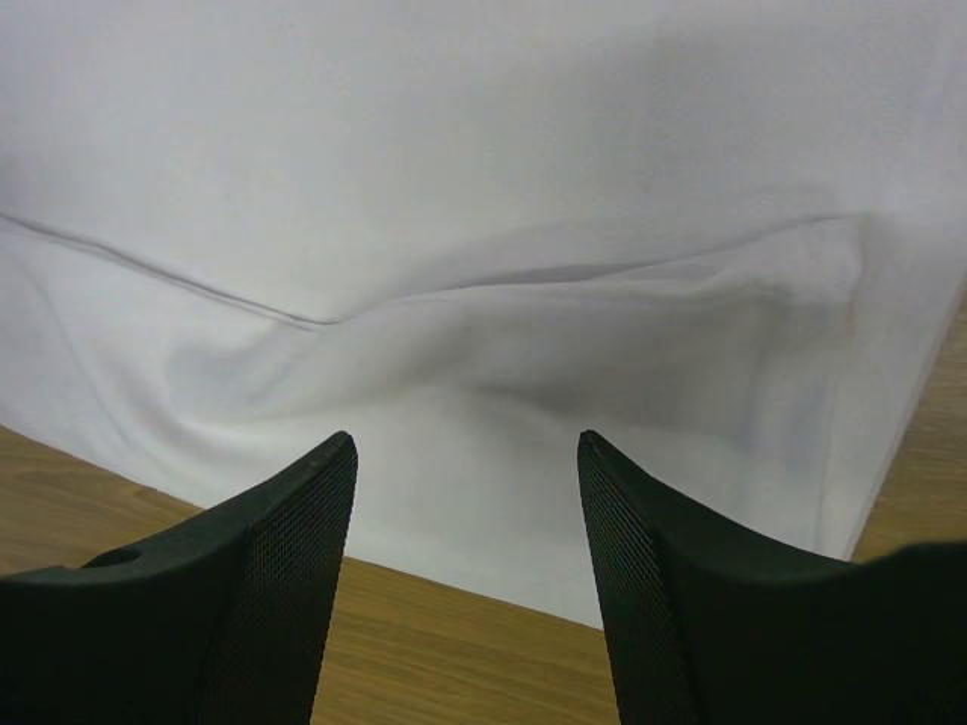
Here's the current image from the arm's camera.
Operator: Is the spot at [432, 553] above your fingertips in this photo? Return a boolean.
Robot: false
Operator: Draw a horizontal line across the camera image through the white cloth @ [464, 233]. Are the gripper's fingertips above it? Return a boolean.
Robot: false
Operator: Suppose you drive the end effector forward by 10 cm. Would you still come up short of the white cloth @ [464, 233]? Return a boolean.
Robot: false
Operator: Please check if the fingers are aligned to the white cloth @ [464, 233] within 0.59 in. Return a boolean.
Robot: false
